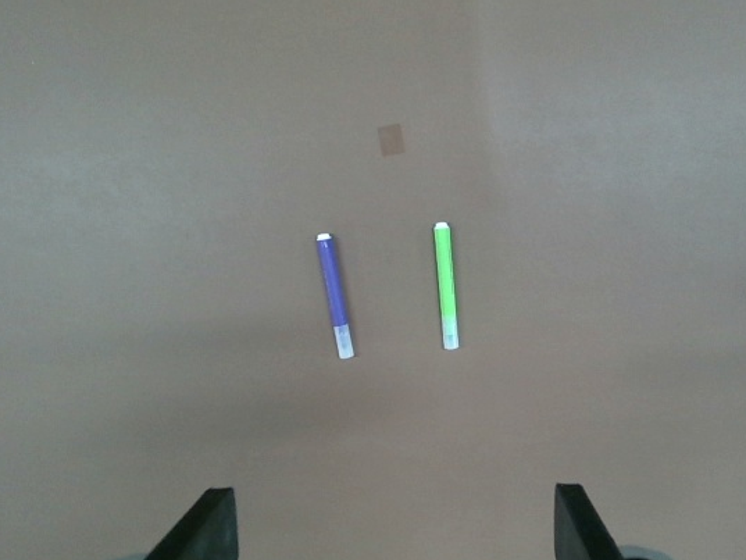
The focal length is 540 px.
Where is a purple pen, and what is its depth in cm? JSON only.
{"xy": [335, 295], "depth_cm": 56.6}
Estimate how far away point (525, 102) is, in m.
0.54
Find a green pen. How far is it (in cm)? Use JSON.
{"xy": [446, 286], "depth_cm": 56.1}
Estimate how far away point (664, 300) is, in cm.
56.5
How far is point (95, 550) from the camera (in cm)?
60.9
